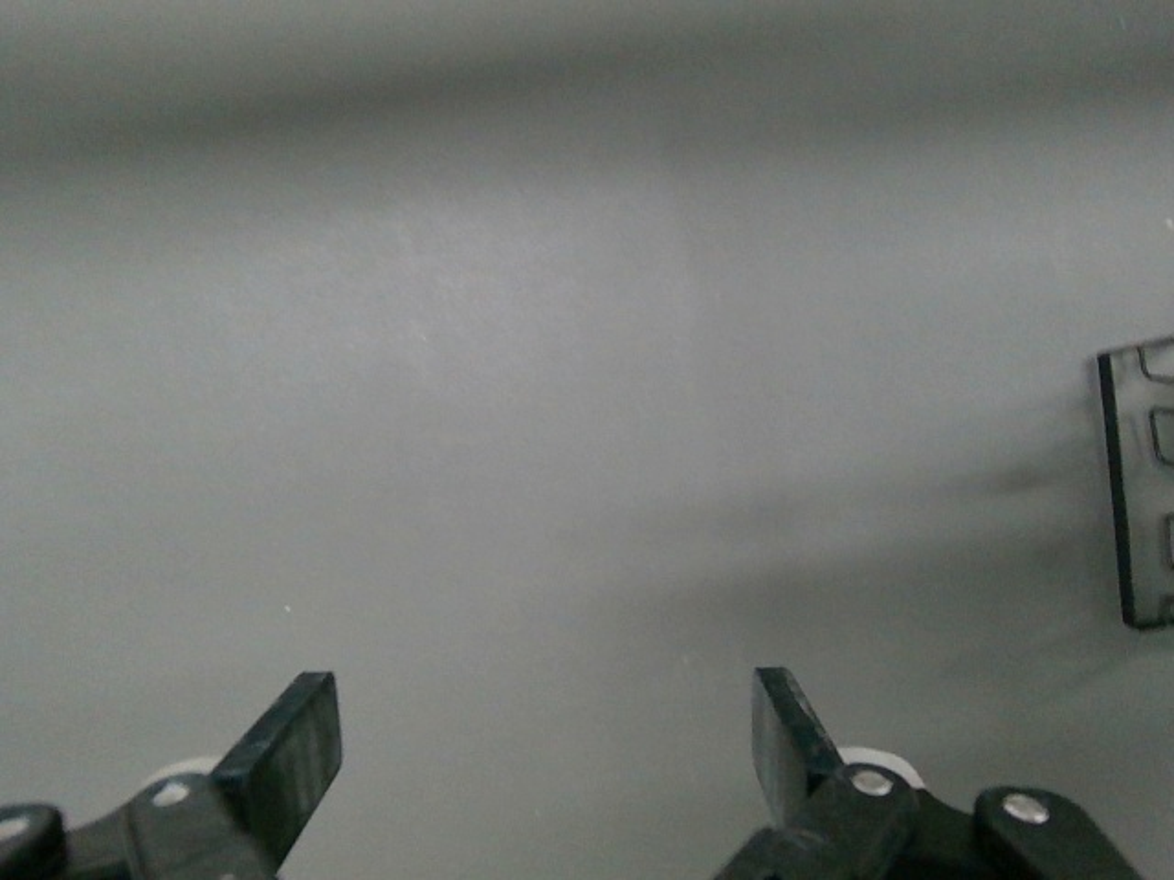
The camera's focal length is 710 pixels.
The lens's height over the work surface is 559 mm.
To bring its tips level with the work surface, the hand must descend 403 mm.
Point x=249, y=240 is 0 mm above the work surface.
